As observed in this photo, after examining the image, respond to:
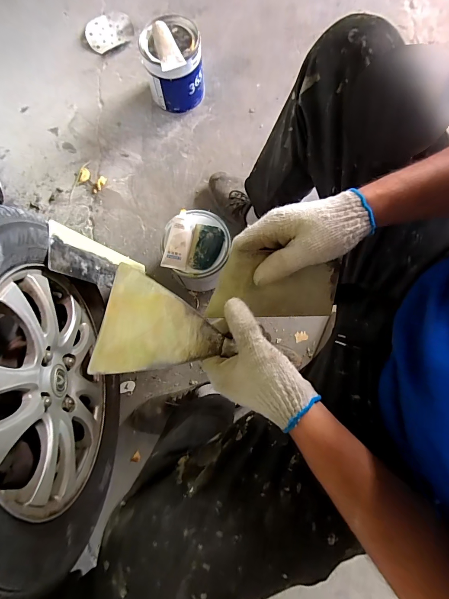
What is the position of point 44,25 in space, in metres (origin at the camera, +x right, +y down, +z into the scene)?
(-0.569, -0.868, 1.013)

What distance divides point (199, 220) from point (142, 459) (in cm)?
56.4

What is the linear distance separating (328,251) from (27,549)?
464 mm

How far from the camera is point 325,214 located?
0.296 m

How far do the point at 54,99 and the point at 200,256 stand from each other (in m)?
0.730

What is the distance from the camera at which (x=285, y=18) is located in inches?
37.15

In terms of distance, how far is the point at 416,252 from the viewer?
396 millimetres

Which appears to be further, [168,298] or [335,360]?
[335,360]

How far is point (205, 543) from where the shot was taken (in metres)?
0.288

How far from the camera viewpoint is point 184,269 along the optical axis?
0.680 meters

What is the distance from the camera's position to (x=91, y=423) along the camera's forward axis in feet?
1.964

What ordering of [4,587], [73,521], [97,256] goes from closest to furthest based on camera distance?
1. [4,587]
2. [73,521]
3. [97,256]

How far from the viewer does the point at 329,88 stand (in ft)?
1.279

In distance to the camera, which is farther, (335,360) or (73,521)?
(73,521)

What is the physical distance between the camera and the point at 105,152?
0.894 m

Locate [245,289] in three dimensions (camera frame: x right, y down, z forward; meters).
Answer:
(0.021, -0.010, 0.335)

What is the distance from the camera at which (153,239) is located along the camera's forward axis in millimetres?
845

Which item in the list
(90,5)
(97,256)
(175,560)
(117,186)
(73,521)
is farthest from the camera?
(90,5)

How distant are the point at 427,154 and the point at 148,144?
2.358 feet

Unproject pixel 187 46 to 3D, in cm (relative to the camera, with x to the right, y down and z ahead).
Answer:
(-9.1, -61.8, 78.2)

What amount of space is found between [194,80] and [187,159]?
19.1cm

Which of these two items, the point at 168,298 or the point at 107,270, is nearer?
the point at 168,298

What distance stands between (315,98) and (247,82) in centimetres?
63.7
